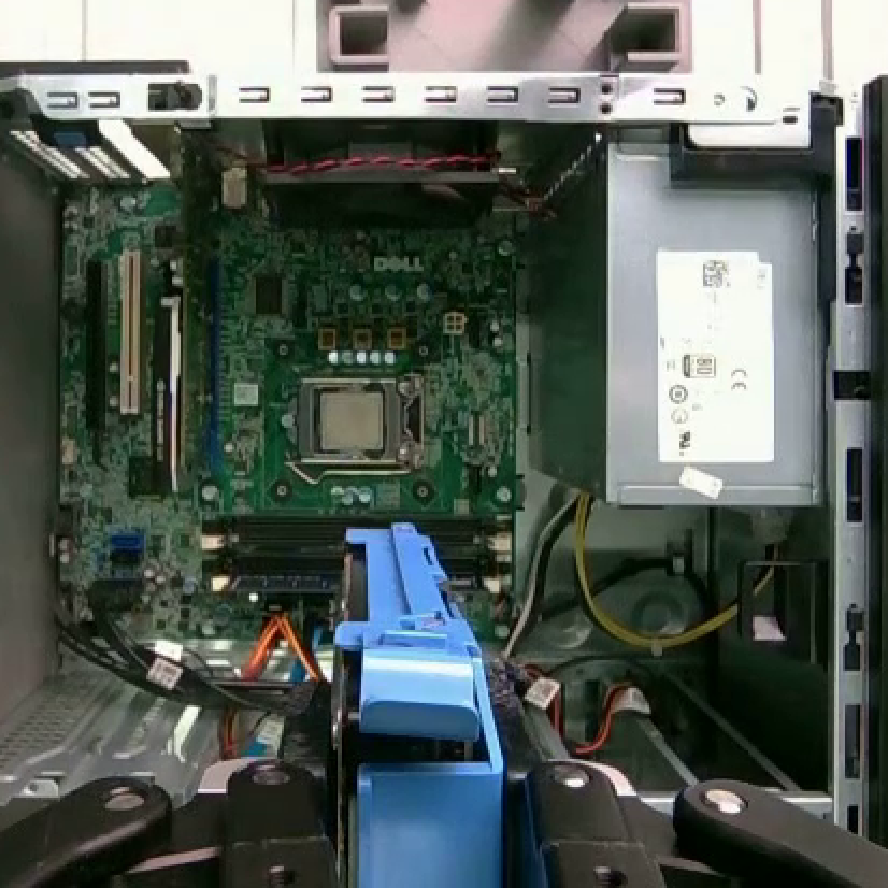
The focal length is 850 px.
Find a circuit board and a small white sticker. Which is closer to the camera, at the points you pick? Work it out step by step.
Circuit board: pixel (263, 370), depth ≈ 45.3 cm
Small white sticker: pixel (712, 295), depth ≈ 31.2 cm
Comparison: 31.2 < 45.3
Answer: small white sticker
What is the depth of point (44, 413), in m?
0.426
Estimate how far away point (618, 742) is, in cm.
38.1
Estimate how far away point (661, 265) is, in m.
0.313
